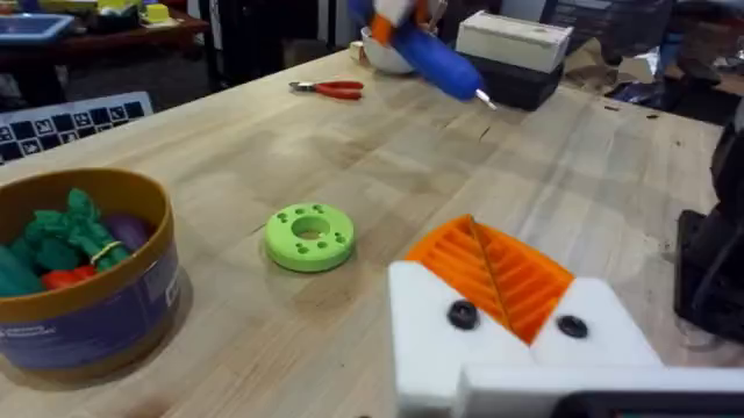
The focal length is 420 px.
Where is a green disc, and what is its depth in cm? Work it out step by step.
Position in the image: (308, 228)
Edge pixels: (265, 237), (353, 237)
Span in the image = 353 - 265 = 88 px
Real span ≈ 8.3 cm
Depth = focal length × real span / span in the image = 420 × 8.3 / 88 = 39.6 cm
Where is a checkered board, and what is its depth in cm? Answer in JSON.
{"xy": [40, 128], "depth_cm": 129.3}
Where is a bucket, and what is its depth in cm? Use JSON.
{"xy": [78, 330], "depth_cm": 25.4}
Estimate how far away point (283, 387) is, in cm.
30.2
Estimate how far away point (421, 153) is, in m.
0.598
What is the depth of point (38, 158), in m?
0.516
